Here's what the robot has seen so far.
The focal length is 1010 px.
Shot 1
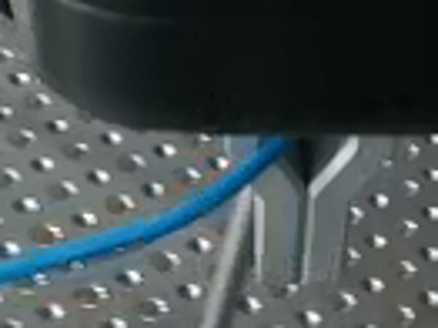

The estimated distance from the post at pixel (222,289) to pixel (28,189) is 0.10 m.
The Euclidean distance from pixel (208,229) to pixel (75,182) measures 0.05 m.
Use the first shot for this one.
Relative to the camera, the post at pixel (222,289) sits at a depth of 0.27 m.
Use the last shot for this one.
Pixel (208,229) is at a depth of 0.35 m.
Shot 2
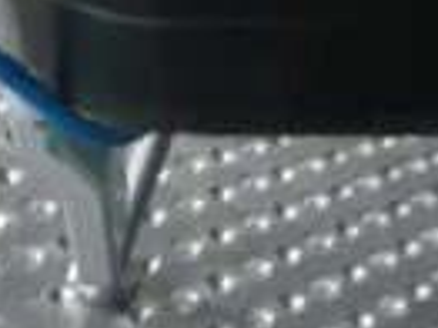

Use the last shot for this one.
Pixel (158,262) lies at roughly 0.26 m from the camera.
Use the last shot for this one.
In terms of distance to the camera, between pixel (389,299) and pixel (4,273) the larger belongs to pixel (389,299).
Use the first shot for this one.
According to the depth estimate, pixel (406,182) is 0.38 m from the camera.
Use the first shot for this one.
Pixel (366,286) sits 0.34 m from the camera.
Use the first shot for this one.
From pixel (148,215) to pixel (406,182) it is 0.10 m.
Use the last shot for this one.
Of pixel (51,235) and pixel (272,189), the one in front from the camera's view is pixel (51,235).
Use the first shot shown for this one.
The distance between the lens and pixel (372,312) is 0.33 m.
